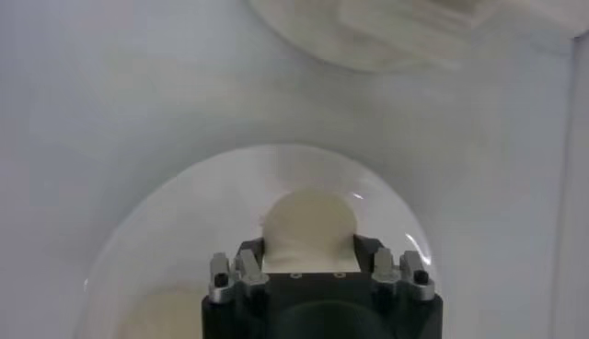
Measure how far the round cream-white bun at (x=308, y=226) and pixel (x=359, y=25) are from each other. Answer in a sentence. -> Between the round cream-white bun at (x=308, y=226) and pixel (x=359, y=25), the distance is 20.4 cm.
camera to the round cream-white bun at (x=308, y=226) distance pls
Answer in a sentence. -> Seen from the camera, the round cream-white bun at (x=308, y=226) lies at a depth of 22.6 cm.
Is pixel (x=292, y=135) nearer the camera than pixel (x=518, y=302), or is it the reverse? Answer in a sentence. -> From the camera's viewpoint, the closer of pixel (x=292, y=135) and pixel (x=518, y=302) is pixel (x=292, y=135).
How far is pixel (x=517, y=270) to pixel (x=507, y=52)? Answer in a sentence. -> A string stretched from pixel (x=517, y=270) to pixel (x=507, y=52) would measure 25.5 cm.
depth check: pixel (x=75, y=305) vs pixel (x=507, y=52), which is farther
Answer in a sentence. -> Between pixel (x=75, y=305) and pixel (x=507, y=52), the more distant from the lens is pixel (x=507, y=52).
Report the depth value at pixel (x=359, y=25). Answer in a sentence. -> Pixel (x=359, y=25) sits 29.6 cm from the camera.
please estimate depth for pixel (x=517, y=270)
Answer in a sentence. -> Pixel (x=517, y=270) lies at roughly 35.0 cm from the camera.
